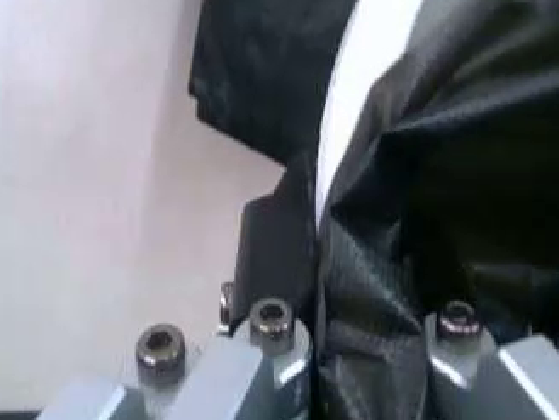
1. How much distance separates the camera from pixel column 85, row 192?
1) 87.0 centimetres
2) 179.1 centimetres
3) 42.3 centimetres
3
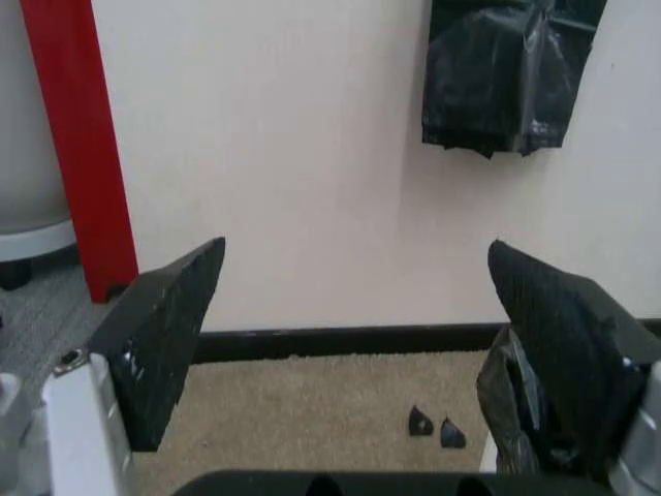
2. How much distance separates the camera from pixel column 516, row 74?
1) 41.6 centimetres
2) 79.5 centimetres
1
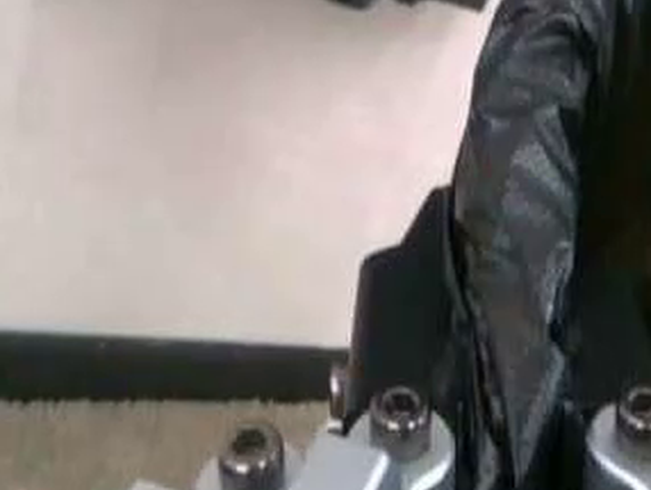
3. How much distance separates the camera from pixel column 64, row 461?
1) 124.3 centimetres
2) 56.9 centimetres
2
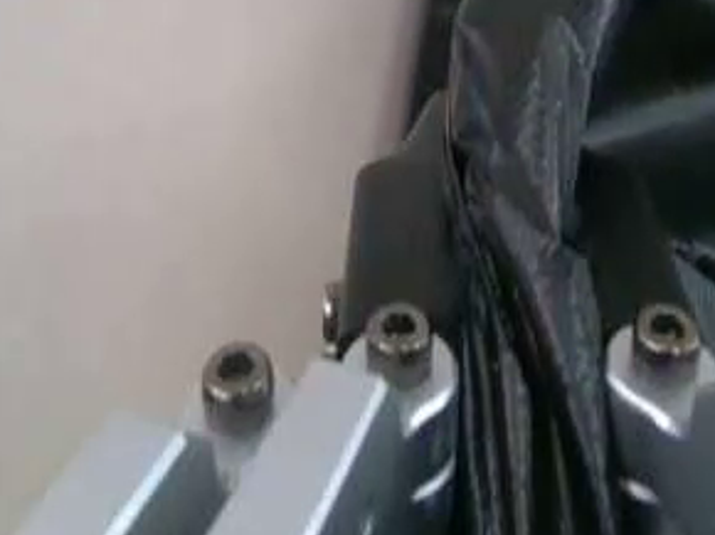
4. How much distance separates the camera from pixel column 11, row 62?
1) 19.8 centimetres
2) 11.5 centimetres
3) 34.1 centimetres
3
